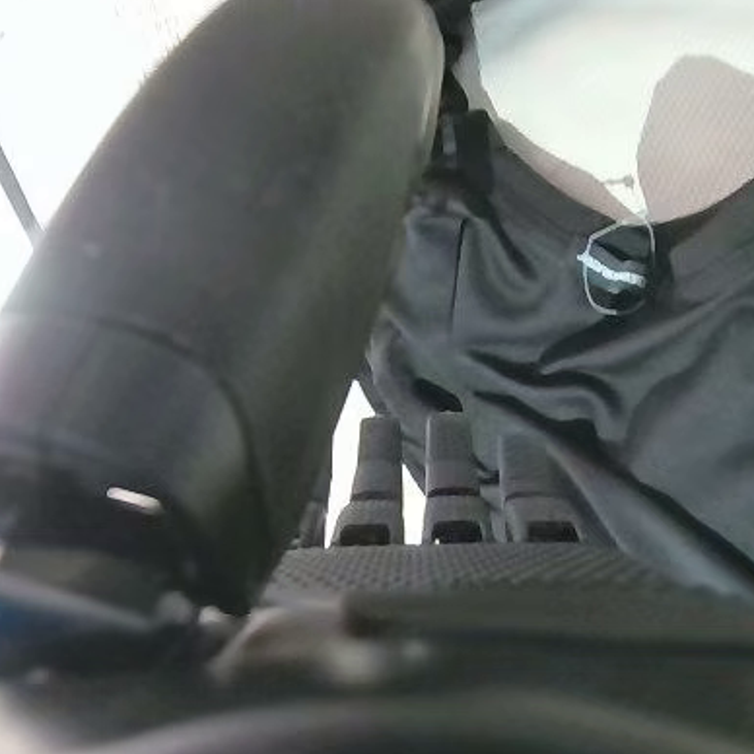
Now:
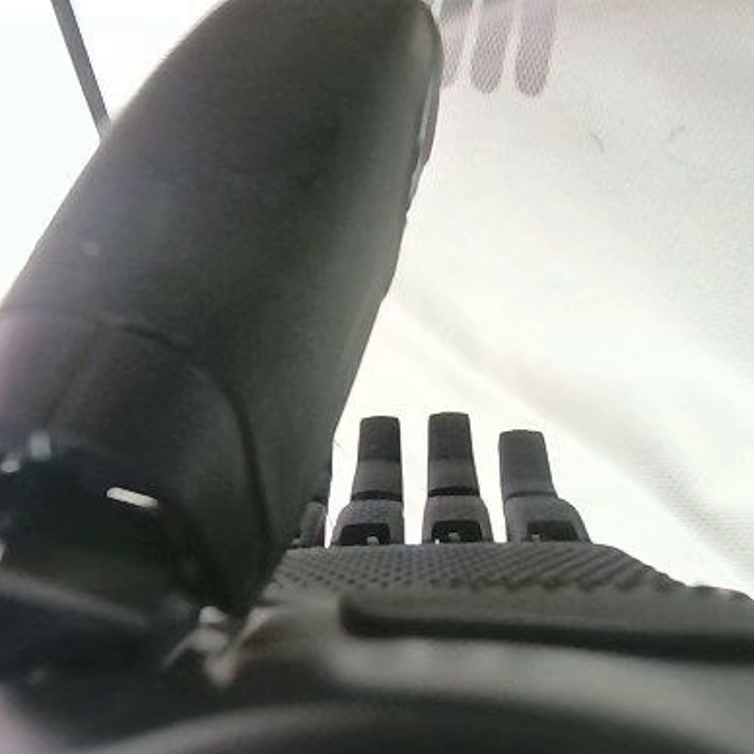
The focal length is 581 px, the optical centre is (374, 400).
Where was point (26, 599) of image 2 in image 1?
on the gripper
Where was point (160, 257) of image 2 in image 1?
on the gripper
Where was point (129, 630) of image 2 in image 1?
on the gripper
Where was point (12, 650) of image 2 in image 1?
on the gripper
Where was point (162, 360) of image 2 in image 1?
on the gripper
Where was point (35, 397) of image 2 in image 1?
on the gripper
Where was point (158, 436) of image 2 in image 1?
on the gripper
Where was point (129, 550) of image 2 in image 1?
on the gripper
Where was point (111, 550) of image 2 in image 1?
on the gripper
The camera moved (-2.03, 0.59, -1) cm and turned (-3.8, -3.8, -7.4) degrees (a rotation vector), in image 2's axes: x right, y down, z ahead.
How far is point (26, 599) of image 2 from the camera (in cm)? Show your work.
Match in image 1: it moves with the camera, so can't triangulate
Depth by eye ≈ 5.2 cm
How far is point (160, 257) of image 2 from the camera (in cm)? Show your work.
Match in image 1: it moves with the camera, so can't triangulate
Depth by eye ≈ 5.4 cm
